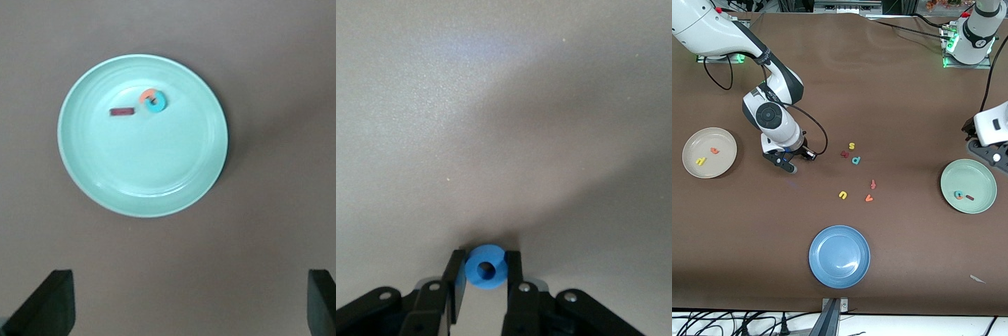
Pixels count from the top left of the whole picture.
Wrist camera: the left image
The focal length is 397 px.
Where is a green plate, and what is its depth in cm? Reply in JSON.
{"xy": [142, 169], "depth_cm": 49.1}
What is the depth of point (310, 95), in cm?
47.9
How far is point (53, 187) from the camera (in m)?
0.501
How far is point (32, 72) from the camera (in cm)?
46.7
